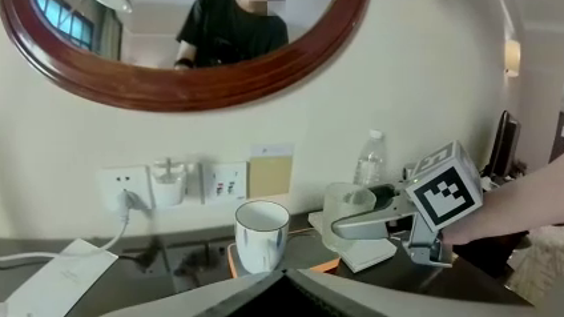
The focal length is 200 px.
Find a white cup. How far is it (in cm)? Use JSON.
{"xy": [260, 220], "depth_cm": 30.6}
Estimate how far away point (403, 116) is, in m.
0.58
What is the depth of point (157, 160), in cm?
33.3
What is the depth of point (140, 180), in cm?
32.4
